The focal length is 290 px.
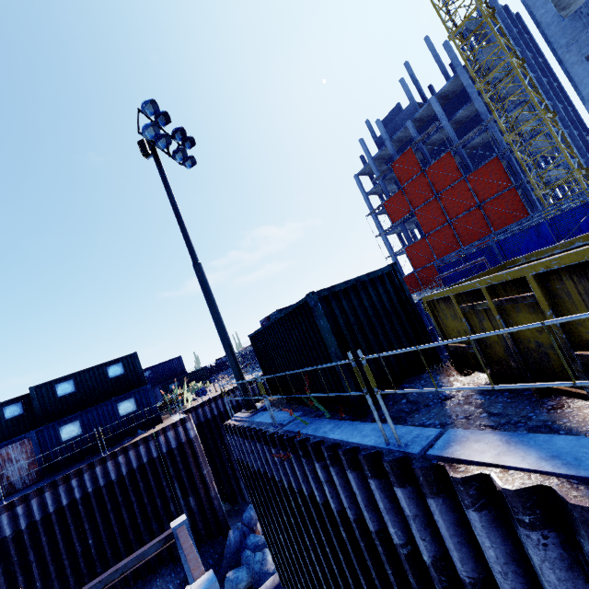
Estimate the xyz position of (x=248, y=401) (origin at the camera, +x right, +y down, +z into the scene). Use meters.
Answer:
(-1.61, 3.70, 10.17)

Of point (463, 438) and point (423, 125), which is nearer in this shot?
point (463, 438)

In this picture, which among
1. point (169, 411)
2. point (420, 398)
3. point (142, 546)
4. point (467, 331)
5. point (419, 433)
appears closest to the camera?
point (419, 433)

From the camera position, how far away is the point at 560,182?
2161 centimetres

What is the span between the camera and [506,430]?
11.4ft

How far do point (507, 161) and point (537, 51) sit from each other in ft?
72.8

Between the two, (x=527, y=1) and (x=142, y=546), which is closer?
(x=527, y=1)

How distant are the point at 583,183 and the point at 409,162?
23984mm

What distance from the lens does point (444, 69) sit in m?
43.8

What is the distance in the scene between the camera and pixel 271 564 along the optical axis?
13.2m

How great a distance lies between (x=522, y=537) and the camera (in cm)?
268

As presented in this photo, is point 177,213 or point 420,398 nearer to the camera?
point 420,398

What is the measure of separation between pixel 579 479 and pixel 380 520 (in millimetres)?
2980

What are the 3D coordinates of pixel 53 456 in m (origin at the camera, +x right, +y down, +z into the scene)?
(-13.00, 8.77, 15.91)

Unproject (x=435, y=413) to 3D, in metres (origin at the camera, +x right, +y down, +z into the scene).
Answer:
(2.21, 1.87, 4.61)

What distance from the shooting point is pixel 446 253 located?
4072 centimetres

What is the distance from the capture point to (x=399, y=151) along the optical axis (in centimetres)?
4869

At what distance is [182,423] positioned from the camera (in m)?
17.2

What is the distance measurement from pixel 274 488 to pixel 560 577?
658 centimetres

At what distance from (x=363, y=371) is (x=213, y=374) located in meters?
40.5

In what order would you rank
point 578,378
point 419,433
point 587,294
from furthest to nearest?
point 419,433, point 578,378, point 587,294

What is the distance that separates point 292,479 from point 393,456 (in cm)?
363

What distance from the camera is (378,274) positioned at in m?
6.72
